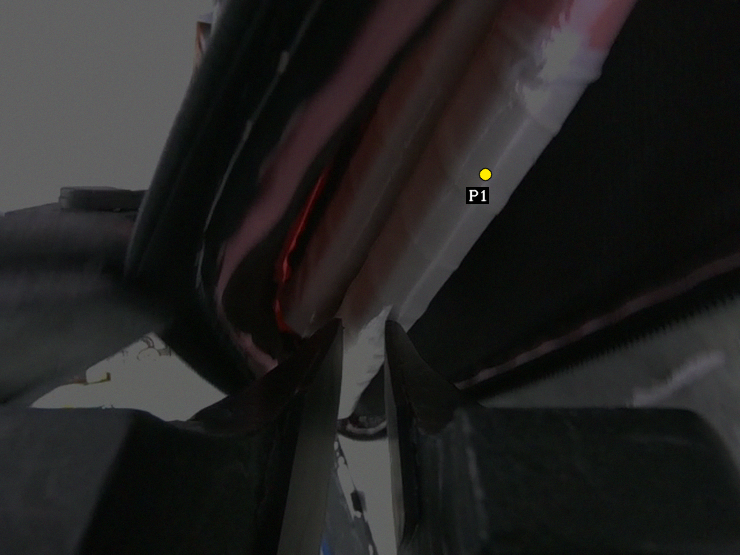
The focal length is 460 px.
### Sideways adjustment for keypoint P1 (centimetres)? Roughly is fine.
3 centimeters to the right

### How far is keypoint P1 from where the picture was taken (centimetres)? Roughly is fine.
~11 centimeters

